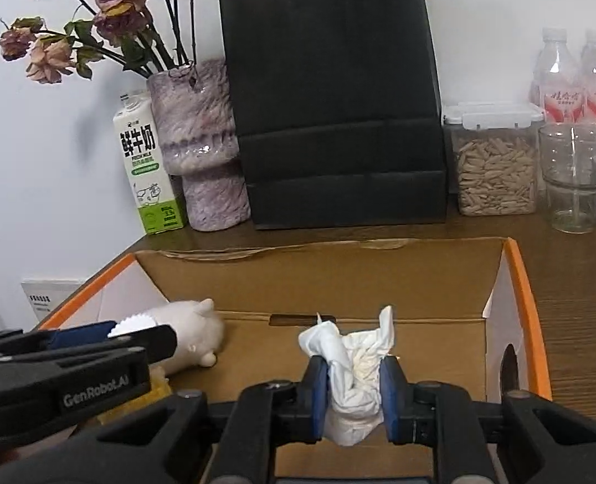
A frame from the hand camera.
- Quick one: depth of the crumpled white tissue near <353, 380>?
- approx. 0.130 m
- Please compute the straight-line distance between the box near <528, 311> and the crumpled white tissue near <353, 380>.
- approx. 0.108 m
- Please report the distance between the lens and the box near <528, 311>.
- approx. 0.179 m
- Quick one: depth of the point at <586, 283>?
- approx. 0.299 m
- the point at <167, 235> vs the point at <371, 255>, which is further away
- the point at <167, 235>
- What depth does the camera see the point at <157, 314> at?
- approx. 0.307 m
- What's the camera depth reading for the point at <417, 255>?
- approx. 0.285 m
